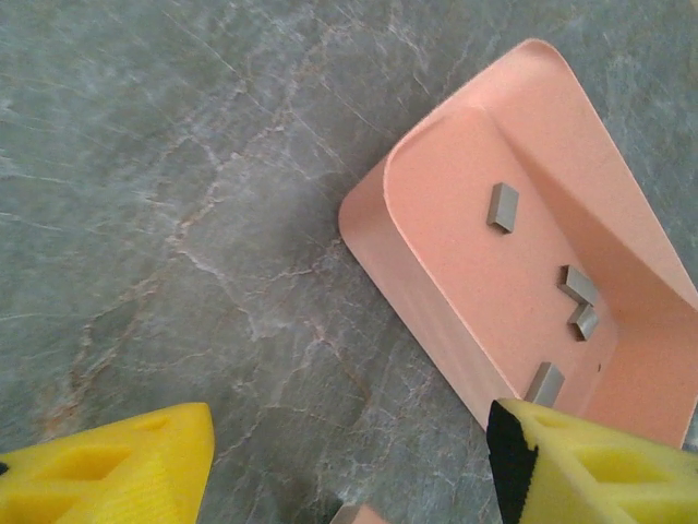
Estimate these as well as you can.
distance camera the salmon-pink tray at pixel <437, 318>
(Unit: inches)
Around 5.9 inches.

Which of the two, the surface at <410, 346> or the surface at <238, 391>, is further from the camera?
The surface at <410, 346>.

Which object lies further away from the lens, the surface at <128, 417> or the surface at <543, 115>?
The surface at <543, 115>.

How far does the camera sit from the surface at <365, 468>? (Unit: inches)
Around 6.4 inches.

